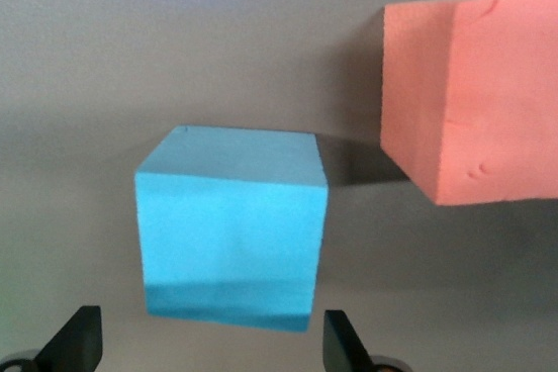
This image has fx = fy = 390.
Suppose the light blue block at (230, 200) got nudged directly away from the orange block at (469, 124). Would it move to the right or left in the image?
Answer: left
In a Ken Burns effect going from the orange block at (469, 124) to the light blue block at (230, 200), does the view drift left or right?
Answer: left
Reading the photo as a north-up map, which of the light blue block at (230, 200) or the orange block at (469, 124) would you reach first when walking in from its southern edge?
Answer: the light blue block
